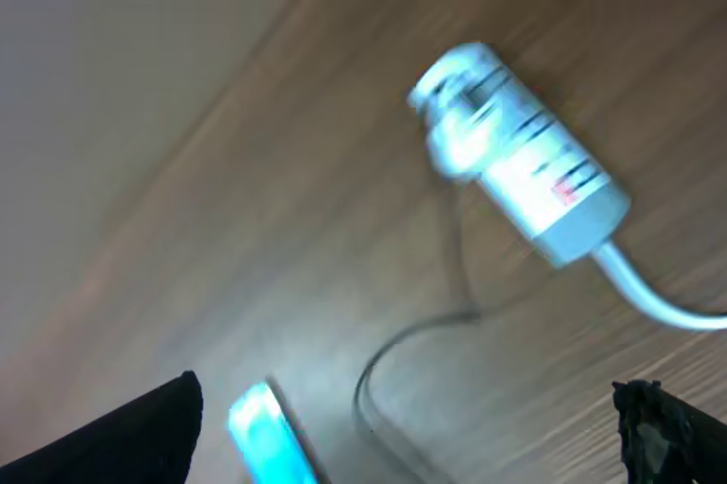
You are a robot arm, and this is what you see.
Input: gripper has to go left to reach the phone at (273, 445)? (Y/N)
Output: Y
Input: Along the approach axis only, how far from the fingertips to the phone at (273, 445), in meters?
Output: 0.245 m
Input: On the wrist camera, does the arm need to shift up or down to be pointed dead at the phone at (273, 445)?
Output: down
